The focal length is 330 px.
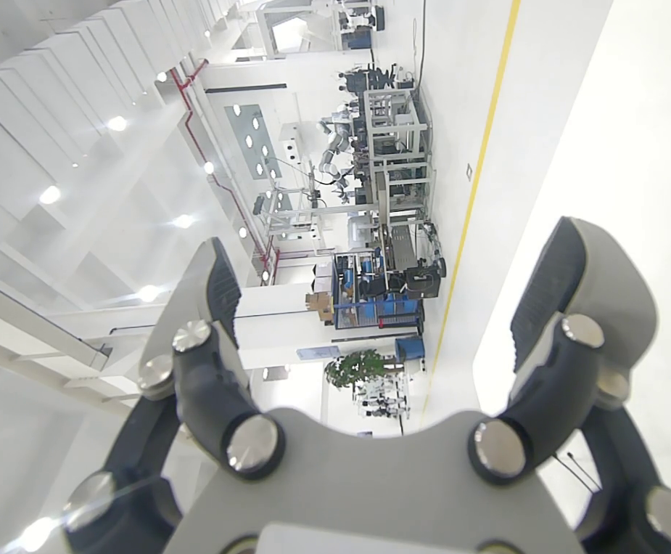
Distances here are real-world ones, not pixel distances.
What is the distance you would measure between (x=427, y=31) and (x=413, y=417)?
22.343 feet

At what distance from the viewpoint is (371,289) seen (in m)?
5.315

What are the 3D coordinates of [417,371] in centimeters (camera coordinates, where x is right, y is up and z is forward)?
(158.7, -170.3, 630.5)

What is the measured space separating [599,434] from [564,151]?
37.8 cm

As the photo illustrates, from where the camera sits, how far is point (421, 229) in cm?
463.9

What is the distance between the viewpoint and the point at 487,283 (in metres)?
2.484

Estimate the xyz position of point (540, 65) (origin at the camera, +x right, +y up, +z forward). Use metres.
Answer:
(1.018, 1.039, 1.313)

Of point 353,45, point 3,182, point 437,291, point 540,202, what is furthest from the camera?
point 353,45

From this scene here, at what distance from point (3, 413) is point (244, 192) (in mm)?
4831

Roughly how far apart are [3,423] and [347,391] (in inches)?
201.54

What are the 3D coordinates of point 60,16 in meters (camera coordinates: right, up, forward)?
(-2.093, 2.008, 2.453)

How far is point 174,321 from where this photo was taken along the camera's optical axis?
101mm

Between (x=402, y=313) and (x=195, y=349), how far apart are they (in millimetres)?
5980

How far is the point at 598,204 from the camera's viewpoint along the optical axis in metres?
0.286

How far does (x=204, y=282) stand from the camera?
4.21 inches

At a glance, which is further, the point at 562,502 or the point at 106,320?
the point at 106,320

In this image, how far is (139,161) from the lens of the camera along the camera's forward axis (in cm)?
443.4

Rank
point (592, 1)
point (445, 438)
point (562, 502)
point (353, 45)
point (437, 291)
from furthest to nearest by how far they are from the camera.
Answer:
1. point (353, 45)
2. point (437, 291)
3. point (592, 1)
4. point (562, 502)
5. point (445, 438)

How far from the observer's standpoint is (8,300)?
318.2 centimetres

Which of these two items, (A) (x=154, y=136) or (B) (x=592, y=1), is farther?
(A) (x=154, y=136)

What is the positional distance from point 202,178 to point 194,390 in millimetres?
7153

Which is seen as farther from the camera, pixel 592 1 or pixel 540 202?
pixel 592 1

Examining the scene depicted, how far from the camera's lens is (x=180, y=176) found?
578.3 cm
